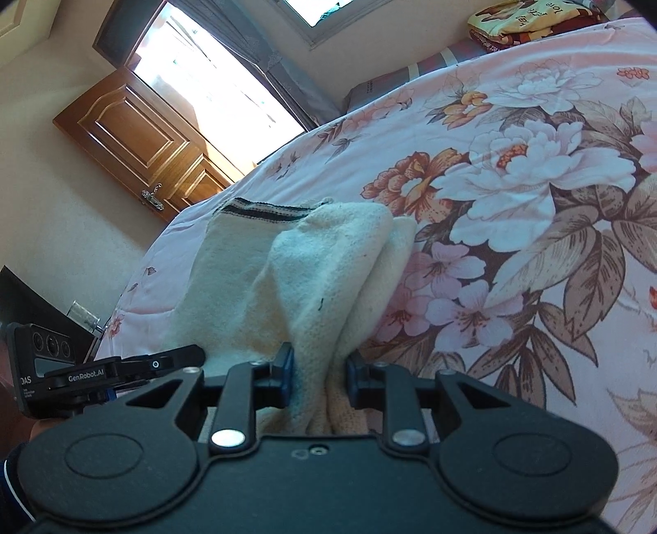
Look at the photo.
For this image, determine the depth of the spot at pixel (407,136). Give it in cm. 29.8 cm
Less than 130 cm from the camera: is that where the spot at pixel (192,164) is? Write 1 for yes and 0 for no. 0
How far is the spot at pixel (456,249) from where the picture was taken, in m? 0.170 m
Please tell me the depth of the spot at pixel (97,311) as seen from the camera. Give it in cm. 155.2 cm
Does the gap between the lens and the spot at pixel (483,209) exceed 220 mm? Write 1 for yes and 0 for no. 0
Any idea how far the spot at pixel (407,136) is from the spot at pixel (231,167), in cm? 242.0 cm
